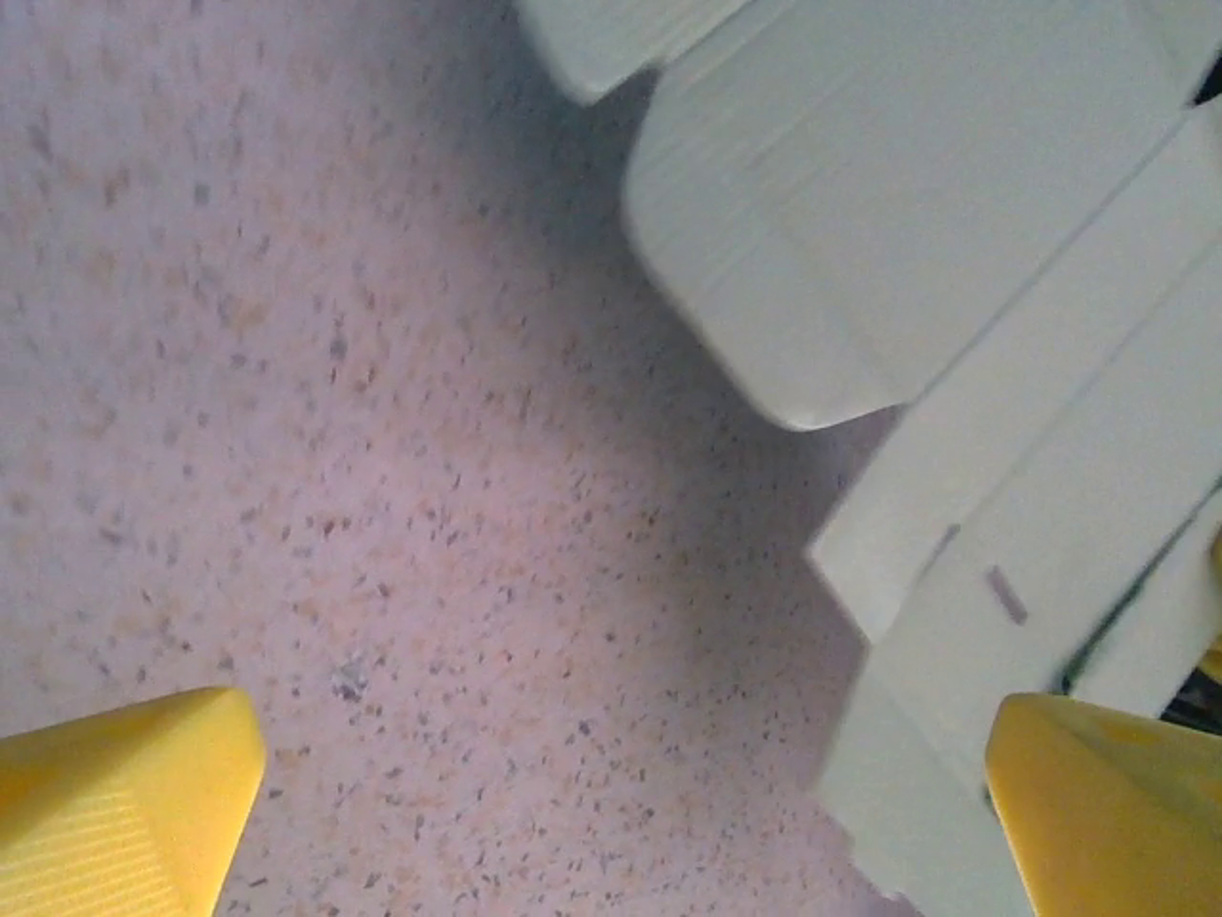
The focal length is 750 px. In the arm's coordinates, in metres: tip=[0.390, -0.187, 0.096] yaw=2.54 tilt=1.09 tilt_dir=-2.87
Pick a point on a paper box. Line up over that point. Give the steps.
Paper box: at (955, 251)
Going straight down, the gripper lands at: (293, 703)
Gap right in the picture ≈ 0.108 m
Gap up in the picture ≈ 0.110 m
Picture right, in the arm's axes = (cos(yaw), sin(yaw)) = (cos(2.54), sin(2.54)) = (-0.824, 0.566)
Picture up, in the arm's axes = (-sin(yaw), cos(yaw)) = (-0.566, -0.824)
Move = gap right · picture right + gap up · picture up = 0.108 · (-0.824, 0.566) + 0.110 · (-0.566, -0.824) = (-0.151, -0.030) m
Target = tip + move = (0.390, -0.187) + (-0.151, -0.030) = (0.239, -0.217) m
Length of the move = √((-0.151)² + (-0.030)²) = 0.154 m
Already lined up (within 0.02 m)? 0.154 ≥ 0.02, so no
